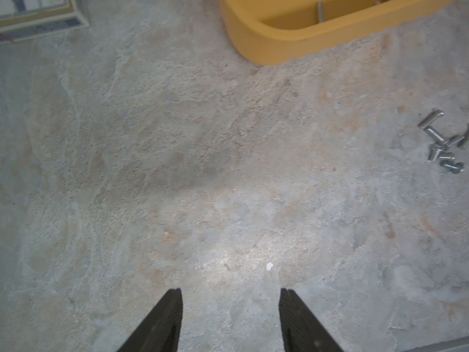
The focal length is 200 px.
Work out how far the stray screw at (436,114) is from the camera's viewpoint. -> 0.194 m
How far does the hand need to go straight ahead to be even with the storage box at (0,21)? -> 0.133 m
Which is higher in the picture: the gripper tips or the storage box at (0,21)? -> the storage box at (0,21)
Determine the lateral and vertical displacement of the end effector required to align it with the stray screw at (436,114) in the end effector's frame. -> 0.201 m to the right, 0.058 m up
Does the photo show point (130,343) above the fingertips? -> no
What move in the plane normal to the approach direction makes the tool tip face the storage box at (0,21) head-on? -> 0.184 m to the left, 0.126 m up
